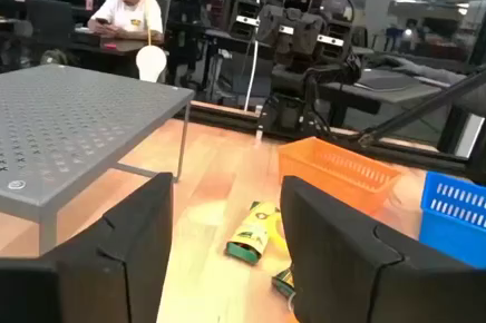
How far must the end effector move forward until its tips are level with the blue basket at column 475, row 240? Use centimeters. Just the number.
23.2

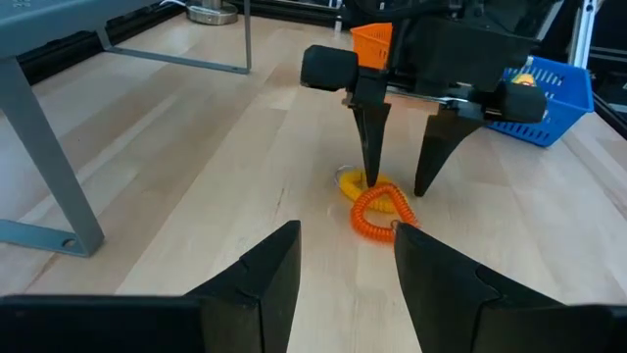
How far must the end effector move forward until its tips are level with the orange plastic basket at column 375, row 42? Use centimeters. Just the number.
37.6

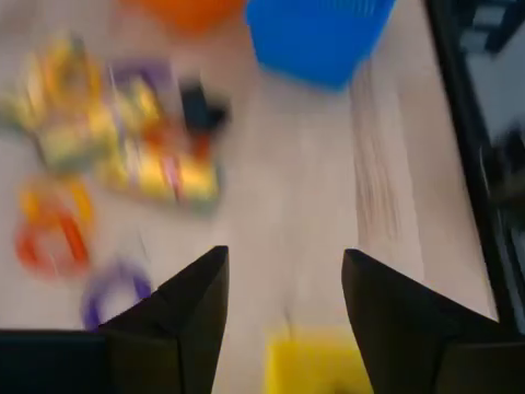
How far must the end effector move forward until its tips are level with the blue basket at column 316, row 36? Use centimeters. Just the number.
22.0

